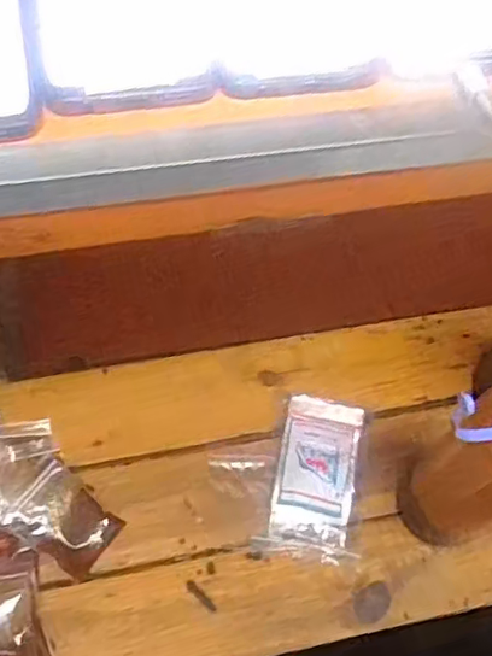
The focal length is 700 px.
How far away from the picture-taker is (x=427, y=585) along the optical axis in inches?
23.96

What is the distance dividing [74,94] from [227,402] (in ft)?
1.30

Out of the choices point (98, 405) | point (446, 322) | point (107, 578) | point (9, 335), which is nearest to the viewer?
point (107, 578)

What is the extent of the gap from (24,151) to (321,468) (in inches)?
16.14

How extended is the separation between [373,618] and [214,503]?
0.17m

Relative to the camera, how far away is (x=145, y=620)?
577 millimetres

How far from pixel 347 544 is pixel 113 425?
0.24m

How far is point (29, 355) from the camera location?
83.5 centimetres

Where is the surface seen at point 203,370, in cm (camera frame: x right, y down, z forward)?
(-4.2, 4.3, 68.3)

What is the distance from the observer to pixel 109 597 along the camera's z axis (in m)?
0.58

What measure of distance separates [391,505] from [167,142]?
0.42 meters

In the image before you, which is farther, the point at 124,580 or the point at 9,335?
the point at 9,335

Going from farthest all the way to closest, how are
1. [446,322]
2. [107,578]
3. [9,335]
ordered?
[9,335], [446,322], [107,578]

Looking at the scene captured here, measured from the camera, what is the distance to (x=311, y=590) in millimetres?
597

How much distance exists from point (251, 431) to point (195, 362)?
0.09m

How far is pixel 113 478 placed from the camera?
2.053 feet

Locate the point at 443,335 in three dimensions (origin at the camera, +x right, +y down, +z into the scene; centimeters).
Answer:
(20.4, 0.9, 73.0)

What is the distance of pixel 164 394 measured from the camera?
0.67 metres

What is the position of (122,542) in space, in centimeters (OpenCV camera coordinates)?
(-10.9, 19.0, 60.2)

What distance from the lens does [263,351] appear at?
27.10 inches

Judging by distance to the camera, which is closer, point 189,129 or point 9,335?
point 189,129

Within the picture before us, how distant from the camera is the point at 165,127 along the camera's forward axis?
1.101 ft
